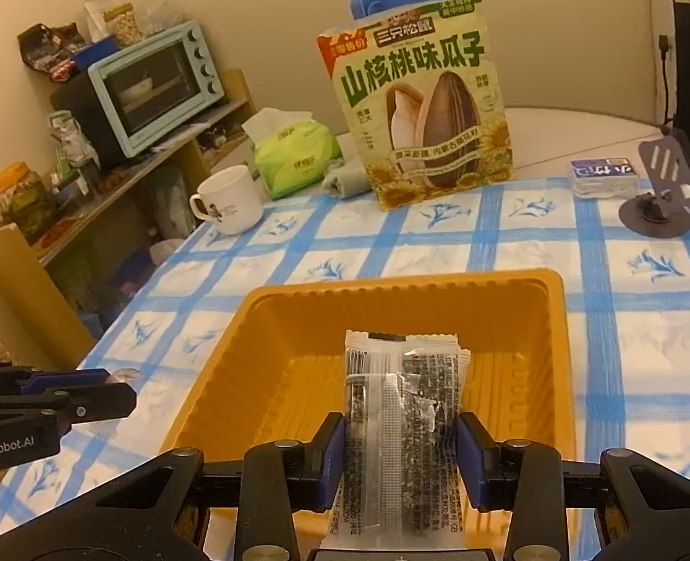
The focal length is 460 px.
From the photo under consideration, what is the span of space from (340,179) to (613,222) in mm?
369

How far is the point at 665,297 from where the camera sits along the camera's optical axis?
343mm

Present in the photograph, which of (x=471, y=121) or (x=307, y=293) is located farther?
(x=471, y=121)

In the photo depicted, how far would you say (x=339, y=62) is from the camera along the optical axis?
487 millimetres

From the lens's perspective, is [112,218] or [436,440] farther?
[112,218]

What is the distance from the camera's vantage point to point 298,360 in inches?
16.99

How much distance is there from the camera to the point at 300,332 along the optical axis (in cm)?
42.4

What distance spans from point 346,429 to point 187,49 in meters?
1.473

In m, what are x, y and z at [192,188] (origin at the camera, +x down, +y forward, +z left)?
(-0.285, 1.356, 0.473)

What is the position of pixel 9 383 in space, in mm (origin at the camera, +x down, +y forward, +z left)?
(55, 214, 200)

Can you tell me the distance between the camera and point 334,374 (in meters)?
0.404

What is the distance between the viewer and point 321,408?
37.8cm

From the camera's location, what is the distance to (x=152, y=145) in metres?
1.235

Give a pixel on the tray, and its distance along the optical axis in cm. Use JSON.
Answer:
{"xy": [560, 355], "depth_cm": 26.4}

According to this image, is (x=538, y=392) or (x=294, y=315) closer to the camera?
(x=538, y=392)

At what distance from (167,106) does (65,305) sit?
0.685m

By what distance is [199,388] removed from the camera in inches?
13.64

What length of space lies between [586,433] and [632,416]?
0.038 metres
